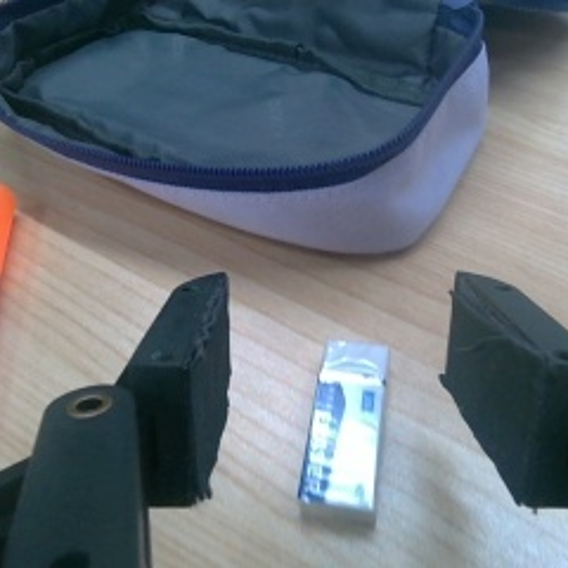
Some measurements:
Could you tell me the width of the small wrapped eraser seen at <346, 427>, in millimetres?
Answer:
17 millimetres.
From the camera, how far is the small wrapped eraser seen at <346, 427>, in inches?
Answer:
4.9 inches.
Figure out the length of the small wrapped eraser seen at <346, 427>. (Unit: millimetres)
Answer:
43 millimetres.
